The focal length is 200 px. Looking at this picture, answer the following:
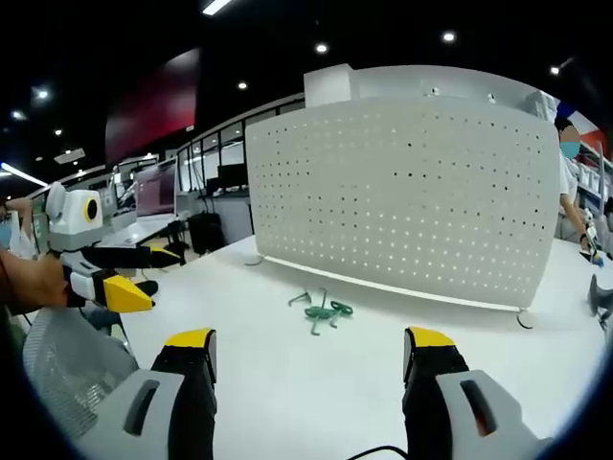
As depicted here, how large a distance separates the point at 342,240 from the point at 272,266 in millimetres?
208

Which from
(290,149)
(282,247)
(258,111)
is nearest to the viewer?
(290,149)

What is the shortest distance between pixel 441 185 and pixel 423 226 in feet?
0.258

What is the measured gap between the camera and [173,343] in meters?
0.074

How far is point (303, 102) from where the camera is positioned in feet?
10.541

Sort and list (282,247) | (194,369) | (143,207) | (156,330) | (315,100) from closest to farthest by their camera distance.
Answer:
(194,369), (156,330), (282,247), (143,207), (315,100)

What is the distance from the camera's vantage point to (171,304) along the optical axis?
0.353 m

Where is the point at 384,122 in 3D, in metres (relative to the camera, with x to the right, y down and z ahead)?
(0.128, -0.198, 0.290)

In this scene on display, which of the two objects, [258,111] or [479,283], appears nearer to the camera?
[479,283]

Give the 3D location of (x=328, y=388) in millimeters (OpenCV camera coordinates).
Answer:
(22, 184, 195)

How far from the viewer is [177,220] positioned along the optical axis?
2.125ft

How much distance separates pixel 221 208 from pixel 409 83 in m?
3.028

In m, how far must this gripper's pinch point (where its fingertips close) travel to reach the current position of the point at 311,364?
0.157

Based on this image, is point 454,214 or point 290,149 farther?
point 290,149

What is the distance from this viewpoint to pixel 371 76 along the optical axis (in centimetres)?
211.0

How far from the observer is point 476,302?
0.284 meters

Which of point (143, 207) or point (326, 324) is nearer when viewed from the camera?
point (326, 324)

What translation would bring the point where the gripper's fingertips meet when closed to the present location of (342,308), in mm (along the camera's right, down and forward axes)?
(45, 66, 202)

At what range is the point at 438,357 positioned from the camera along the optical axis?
66mm

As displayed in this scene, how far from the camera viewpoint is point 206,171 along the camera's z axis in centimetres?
468.8

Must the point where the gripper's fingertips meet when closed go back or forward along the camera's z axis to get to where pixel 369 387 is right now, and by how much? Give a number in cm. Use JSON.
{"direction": "forward", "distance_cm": 6.1}

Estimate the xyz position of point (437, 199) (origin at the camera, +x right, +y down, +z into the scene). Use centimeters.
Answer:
(21.2, -6.2, 28.5)

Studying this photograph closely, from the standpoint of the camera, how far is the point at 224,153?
4.325 meters

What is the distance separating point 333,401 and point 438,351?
17.5cm

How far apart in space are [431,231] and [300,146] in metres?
0.307

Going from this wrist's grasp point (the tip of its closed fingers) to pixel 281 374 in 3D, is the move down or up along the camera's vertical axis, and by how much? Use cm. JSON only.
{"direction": "down", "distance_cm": 12.3}

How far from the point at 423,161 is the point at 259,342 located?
15.36 inches
